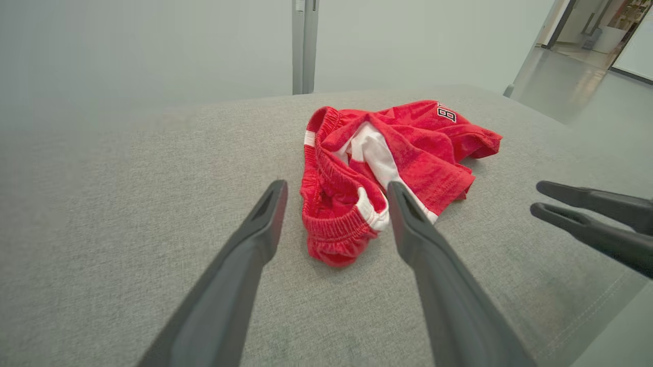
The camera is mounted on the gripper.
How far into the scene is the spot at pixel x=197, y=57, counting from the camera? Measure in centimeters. Roughly 61.3 cm.
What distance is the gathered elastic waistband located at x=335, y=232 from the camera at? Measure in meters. Roughly 0.169 m.
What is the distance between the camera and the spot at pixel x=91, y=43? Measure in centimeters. Roughly 51.3 cm.
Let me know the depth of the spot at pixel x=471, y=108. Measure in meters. Roughly 0.491 m.
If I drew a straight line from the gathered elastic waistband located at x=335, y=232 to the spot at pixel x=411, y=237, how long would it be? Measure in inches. Roughly 3.7 in.
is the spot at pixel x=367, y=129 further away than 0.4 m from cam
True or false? False.
